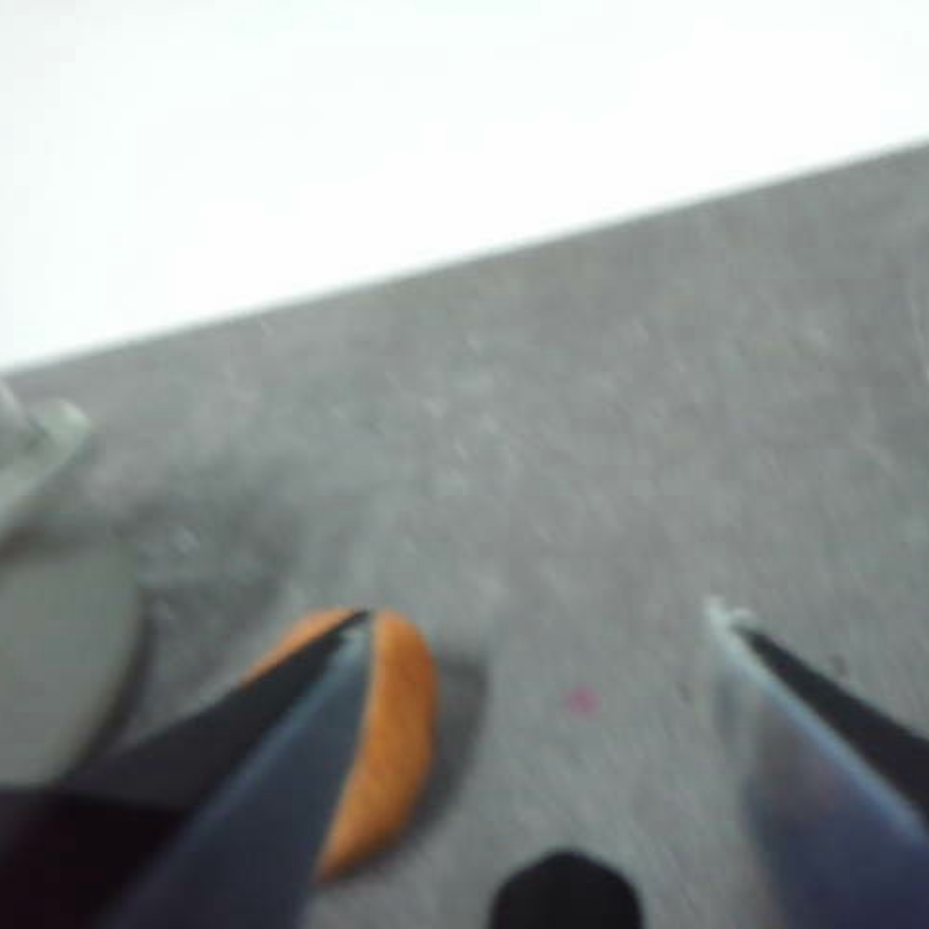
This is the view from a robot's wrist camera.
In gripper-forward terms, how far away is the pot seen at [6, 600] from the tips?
14.8 centimetres
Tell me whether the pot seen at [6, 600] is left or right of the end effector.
left
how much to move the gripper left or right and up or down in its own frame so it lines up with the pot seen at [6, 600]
left by 18.7 centimetres; down by 8.1 centimetres
